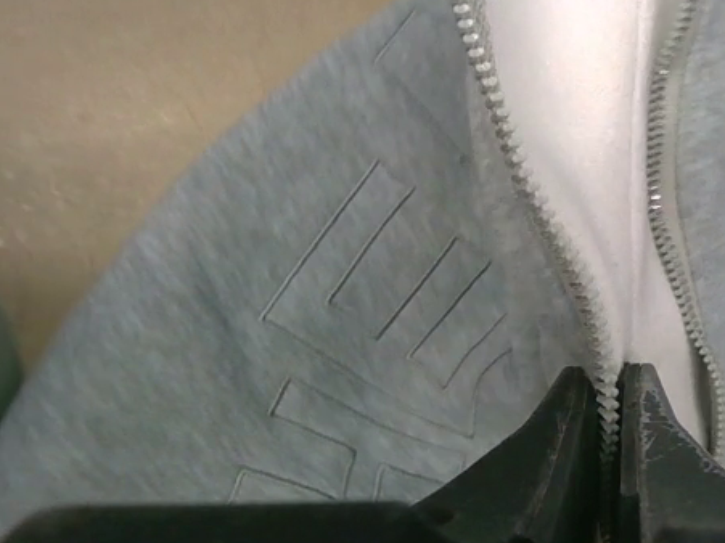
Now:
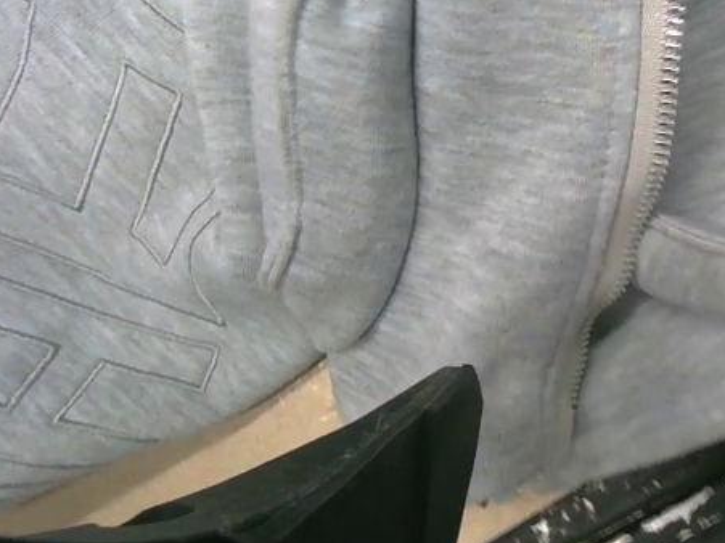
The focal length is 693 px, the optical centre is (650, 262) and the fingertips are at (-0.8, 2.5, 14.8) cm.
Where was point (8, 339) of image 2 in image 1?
[328, 445]
